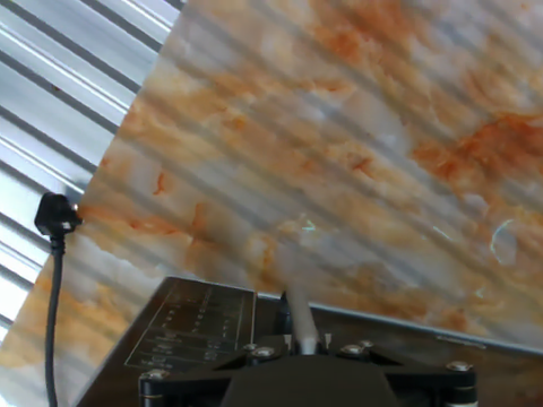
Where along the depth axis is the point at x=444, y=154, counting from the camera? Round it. 47 cm.
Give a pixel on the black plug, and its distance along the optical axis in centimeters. x=54, y=215, 44 cm
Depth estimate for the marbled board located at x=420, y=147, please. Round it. 47 cm.
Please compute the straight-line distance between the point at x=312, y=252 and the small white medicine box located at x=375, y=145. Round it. Not in frame.
